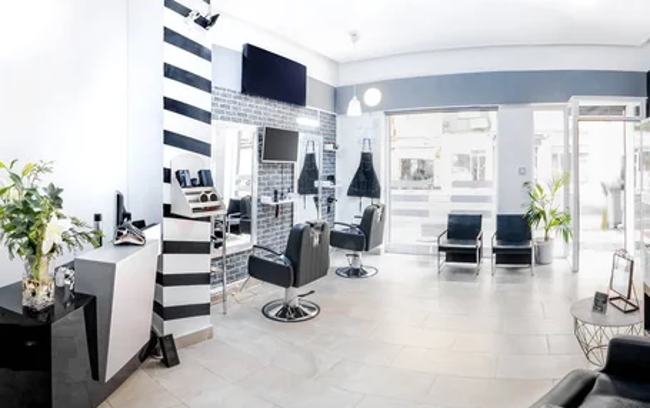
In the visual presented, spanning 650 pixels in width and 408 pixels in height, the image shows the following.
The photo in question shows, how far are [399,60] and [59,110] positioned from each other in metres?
4.81

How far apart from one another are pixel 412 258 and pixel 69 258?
4.59 m

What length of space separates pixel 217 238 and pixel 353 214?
3.10 m

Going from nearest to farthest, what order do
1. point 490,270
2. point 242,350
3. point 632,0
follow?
point 242,350 < point 632,0 < point 490,270

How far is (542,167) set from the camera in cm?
653

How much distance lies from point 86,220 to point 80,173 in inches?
15.4

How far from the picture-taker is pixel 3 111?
3602 millimetres

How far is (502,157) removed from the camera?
6.34m

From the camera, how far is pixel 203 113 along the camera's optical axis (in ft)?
12.1

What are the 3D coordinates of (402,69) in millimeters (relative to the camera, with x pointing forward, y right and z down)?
(6830, 1237, -2147)

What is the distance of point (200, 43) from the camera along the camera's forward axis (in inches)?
145

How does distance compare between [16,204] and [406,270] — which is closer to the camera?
[16,204]

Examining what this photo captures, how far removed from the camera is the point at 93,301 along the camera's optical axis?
2636mm

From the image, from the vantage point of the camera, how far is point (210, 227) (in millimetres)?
3758

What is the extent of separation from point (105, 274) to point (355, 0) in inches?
142

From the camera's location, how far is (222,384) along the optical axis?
296 centimetres

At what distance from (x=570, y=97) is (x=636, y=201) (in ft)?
6.35

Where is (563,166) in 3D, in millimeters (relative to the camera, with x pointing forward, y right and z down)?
(6239, 3585, -568)

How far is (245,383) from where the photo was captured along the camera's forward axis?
9.76 ft

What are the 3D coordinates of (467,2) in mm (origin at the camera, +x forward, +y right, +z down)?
(4518, 1531, -2162)

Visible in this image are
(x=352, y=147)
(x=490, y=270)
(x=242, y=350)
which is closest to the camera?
(x=242, y=350)

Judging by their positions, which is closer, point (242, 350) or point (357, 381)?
point (357, 381)

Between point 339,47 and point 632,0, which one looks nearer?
point 632,0
